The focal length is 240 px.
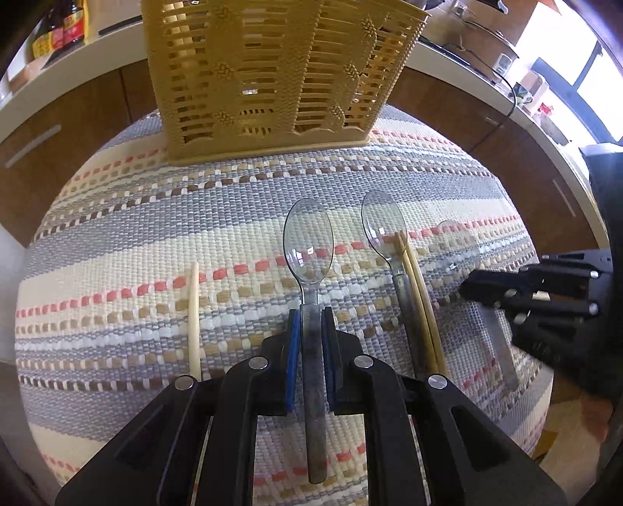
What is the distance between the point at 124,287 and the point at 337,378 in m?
0.133

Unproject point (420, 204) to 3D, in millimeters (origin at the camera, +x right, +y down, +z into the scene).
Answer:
(95, -47, 191)

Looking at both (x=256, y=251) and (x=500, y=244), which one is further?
(x=500, y=244)

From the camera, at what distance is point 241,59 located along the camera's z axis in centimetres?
9.9

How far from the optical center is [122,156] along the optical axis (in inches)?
6.00

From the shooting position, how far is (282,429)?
103mm

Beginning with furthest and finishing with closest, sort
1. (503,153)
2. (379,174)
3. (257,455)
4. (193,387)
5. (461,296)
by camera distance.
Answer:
(503,153)
(379,174)
(461,296)
(257,455)
(193,387)

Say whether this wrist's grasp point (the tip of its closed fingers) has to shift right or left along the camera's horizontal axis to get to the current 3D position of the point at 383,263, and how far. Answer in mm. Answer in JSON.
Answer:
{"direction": "right", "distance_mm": 49}

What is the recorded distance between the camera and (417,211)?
18.6 centimetres

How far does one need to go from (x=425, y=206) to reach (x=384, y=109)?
15.7 cm

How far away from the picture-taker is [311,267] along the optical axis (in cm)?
14.3

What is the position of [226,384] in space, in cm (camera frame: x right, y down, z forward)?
(-2.7, 4.1, 6.6)

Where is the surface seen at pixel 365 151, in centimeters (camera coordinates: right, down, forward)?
(5.1, -10.0, 20.5)

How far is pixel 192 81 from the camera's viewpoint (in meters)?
0.101

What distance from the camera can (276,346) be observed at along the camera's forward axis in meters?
0.092

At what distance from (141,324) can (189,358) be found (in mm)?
37

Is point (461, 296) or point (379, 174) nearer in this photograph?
point (461, 296)

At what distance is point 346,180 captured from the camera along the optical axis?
182 mm

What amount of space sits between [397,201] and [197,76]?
175 mm

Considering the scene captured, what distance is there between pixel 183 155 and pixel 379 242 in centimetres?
16.1

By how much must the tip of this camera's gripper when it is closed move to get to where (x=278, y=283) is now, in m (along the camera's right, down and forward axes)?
(-0.018, -0.020, 0.007)

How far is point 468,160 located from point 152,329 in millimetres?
379

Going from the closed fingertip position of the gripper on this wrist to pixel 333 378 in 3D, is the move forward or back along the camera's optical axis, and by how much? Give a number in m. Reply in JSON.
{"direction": "back", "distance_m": 0.057}

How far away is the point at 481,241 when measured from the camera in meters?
0.194

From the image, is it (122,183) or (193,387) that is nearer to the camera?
(193,387)

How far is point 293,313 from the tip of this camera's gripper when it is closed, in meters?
0.016

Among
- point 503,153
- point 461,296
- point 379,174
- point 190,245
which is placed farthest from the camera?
point 503,153
